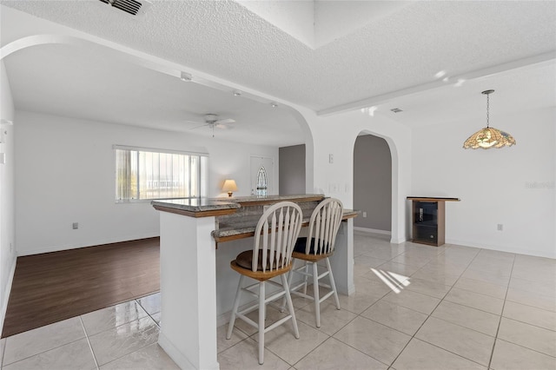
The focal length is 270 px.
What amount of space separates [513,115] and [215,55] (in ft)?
16.5

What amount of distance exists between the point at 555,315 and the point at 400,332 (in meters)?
1.51

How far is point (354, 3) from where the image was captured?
69.7 inches

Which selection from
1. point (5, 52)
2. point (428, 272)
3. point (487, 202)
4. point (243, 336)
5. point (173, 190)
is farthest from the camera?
point (173, 190)

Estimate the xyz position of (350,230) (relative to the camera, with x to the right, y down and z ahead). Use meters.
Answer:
(0.79, 0.49, 2.88)

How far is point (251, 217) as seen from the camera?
2.33 metres

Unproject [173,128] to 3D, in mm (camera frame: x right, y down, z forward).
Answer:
(-2266, -1213, 5754)

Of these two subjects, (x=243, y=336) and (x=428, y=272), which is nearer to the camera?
(x=243, y=336)

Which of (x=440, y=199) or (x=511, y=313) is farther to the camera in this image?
(x=440, y=199)

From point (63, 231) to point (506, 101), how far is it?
7422 millimetres

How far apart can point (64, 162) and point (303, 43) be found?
16.3ft

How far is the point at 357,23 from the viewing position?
5.83 ft

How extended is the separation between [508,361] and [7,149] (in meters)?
4.93

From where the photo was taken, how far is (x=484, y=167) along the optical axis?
4.75 m

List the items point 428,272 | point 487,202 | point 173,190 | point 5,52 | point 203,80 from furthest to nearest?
point 173,190 → point 487,202 → point 428,272 → point 203,80 → point 5,52

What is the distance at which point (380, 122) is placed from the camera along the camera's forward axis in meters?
4.62

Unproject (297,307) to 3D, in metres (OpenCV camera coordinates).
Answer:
(0.19, 1.17, 2.53)

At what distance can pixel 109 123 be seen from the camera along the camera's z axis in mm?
5234

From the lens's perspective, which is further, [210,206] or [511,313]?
[511,313]

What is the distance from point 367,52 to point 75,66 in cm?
281

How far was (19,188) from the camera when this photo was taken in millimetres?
4348

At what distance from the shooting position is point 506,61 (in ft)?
7.36

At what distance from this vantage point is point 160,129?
19.2 ft
